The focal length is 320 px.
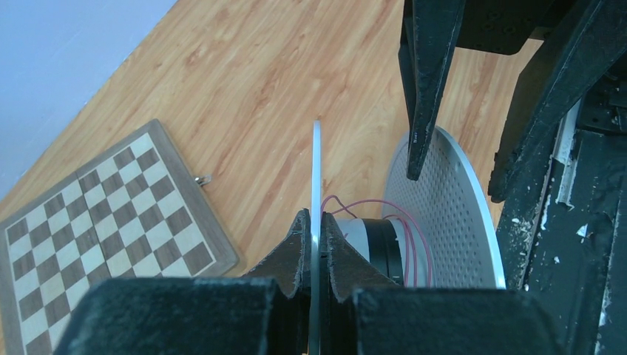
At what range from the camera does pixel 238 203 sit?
1.407 feet

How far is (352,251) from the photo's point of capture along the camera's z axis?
0.10 m

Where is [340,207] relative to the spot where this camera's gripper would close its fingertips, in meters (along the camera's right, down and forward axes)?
(0.028, 0.016, 0.247)

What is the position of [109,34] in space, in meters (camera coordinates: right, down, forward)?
(-0.391, -0.273, 0.590)

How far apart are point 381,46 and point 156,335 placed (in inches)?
21.17

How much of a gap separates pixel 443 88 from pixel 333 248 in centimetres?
8.2

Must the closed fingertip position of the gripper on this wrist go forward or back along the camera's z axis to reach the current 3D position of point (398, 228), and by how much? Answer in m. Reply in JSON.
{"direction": "forward", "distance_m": 0.034}

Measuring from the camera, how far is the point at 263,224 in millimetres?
409

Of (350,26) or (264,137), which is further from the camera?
(350,26)

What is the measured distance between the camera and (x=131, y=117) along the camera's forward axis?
0.55m

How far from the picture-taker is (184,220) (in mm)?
405

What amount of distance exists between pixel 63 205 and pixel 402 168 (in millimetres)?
491

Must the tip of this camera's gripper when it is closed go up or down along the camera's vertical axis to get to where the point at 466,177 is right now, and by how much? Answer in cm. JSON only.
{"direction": "up", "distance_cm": 1.9}

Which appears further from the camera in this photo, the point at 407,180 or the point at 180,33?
the point at 180,33

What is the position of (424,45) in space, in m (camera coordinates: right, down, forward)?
(0.041, -0.053, 0.124)

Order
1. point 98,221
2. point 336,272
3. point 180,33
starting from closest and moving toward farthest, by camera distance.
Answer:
1. point 336,272
2. point 98,221
3. point 180,33

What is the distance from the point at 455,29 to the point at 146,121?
540mm

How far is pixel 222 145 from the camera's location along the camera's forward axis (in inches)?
18.87

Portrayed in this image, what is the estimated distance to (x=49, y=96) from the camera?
1.764 feet

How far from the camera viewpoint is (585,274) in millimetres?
311

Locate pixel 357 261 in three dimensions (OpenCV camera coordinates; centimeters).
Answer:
(1.1, 2.2, 8.9)

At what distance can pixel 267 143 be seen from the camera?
18.25 inches

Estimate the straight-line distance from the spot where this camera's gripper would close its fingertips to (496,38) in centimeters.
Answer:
12.7

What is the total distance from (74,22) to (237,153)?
381mm

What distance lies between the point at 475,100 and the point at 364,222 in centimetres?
32.8

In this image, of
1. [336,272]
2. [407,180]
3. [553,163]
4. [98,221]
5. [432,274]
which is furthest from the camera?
[98,221]

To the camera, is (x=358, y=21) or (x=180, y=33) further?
(x=180, y=33)
